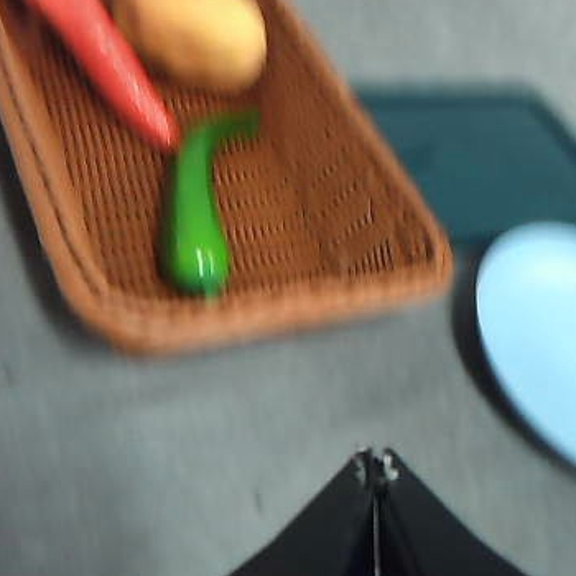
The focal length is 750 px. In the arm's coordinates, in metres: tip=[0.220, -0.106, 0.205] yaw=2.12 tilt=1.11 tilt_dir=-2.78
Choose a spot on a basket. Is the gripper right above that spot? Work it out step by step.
Basket: pixel (86, 280)
Where the gripper would land: below the picture
Error right in the picture ≈ -0.075 m
Error up in the picture ≈ 0.144 m
Picture right, in the arm's axes = (cos(yaw), sin(yaw)) = (cos(2.12), sin(2.12)) = (-0.522, 0.853)
Picture up, in the arm's axes = (-sin(yaw), cos(yaw)) = (-0.853, -0.522)
Move = error right * picture right + error up * picture up = -0.075 * (-0.522, 0.853) + 0.144 * (-0.853, -0.522) = (-0.084, -0.139) m
Goal = tip + move = (0.220, -0.106) + (-0.084, -0.139) = (0.136, -0.245) m
Distance to move = sqrt((-0.084)^2 + (-0.139)^2) = 0.162 m
Lined up (within 0.02 m)? 0.162 >= 0.02, so no
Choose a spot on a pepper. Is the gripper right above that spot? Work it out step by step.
Pepper: pixel (195, 208)
Where the gripper would land: below the picture
Error right in the picture ≈ -0.041 m
Error up in the picture ≈ 0.223 m
Picture right, in the arm's axes = (cos(yaw), sin(yaw)) = (cos(2.12), sin(2.12)) = (-0.522, 0.853)
Picture up, in the arm's axes = (-sin(yaw), cos(yaw)) = (-0.853, -0.522)
Move = error right * picture right + error up * picture up = -0.041 * (-0.522, 0.853) + 0.223 * (-0.853, -0.522) = (-0.169, -0.151) m
Goal = tip + move = (0.220, -0.106) + (-0.169, -0.151) = (0.051, -0.257) m
Distance to move = sqrt((-0.169)^2 + (-0.151)^2) = 0.227 m
Lined up (within 0.02 m)? 0.227 >= 0.02, so no
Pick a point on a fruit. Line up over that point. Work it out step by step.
Fruit: pixel (191, 25)
Where the gripper would land: below the picture
Error right in the picture ≈ -0.067 m
Error up in the picture ≈ 0.350 m
Picture right, in the arm's axes = (cos(yaw), sin(yaw)) = (cos(2.12), sin(2.12)) = (-0.522, 0.853)
Picture up, in the arm's axes = (-sin(yaw), cos(yaw)) = (-0.853, -0.522)
Move = error right * picture right + error up * picture up = -0.067 * (-0.522, 0.853) + 0.350 * (-0.853, -0.522) = (-0.264, -0.240) m
Goal = tip + move = (0.220, -0.106) + (-0.264, -0.240) = (-0.044, -0.346) m
Distance to move = sqrt((-0.264)^2 + (-0.240)^2) = 0.357 m
Lined up before the move (within 0.02 m)? 0.357 >= 0.02, so no
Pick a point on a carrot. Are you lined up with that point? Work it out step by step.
Carrot: pixel (86, 27)
Where the gripper would land: below the picture
Error right in the picture ≈ -0.118 m
Error up in the picture ≈ 0.317 m
Picture right, in the arm's axes = (cos(yaw), sin(yaw)) = (cos(2.12), sin(2.12)) = (-0.522, 0.853)
Picture up, in the arm's axes = (-sin(yaw), cos(yaw)) = (-0.853, -0.522)
Move = error right * picture right + error up * picture up = -0.118 * (-0.522, 0.853) + 0.317 * (-0.853, -0.522) = (-0.209, -0.266) m
Goal = tip + move = (0.220, -0.106) + (-0.209, -0.266) = (0.011, -0.372) m
Distance to move = sqrt((-0.209)^2 + (-0.266)^2) = 0.338 m
Lined up (within 0.02 m)? 0.338 >= 0.02, so no
